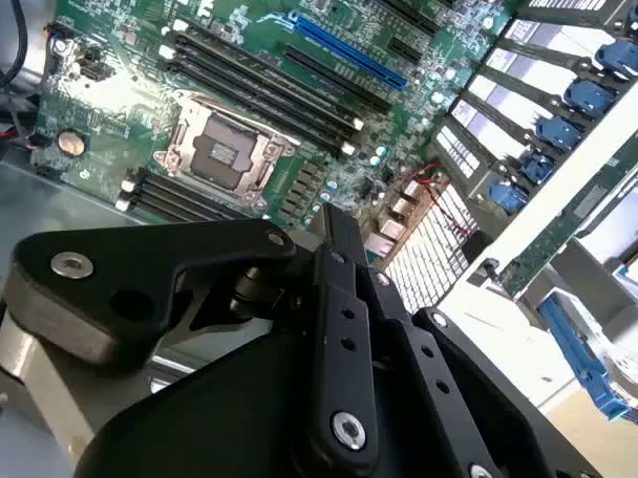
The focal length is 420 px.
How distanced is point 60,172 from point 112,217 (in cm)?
5.8

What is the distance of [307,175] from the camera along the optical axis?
0.35 m

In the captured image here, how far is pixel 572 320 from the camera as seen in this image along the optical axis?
37.2 cm

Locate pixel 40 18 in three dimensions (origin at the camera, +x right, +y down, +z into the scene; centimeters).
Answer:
(-20.0, -15.9, 29.6)

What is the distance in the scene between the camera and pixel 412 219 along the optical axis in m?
0.34

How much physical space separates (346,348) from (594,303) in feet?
1.04

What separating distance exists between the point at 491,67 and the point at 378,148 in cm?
9.8

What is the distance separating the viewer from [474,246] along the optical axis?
22.9 cm

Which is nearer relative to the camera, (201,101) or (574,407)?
(201,101)

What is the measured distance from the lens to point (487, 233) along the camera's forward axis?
0.755 ft

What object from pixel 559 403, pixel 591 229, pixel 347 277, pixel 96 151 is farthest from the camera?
pixel 559 403

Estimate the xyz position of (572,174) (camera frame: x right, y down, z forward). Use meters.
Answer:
(0.118, -0.030, 0.192)

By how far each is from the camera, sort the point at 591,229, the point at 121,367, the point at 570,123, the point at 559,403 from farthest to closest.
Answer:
1. the point at 559,403
2. the point at 591,229
3. the point at 570,123
4. the point at 121,367

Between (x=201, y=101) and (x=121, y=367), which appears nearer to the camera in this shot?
(x=121, y=367)

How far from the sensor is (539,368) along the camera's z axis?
1.666ft

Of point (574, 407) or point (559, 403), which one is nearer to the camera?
point (559, 403)

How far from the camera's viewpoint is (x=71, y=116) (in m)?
0.33

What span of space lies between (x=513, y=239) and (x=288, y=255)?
0.487ft

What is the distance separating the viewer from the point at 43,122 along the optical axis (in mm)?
332

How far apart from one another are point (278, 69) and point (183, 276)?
0.860ft

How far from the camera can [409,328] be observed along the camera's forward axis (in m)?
0.10

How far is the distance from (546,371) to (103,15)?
0.59m

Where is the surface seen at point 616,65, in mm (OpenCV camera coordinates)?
(139, -81, 193)
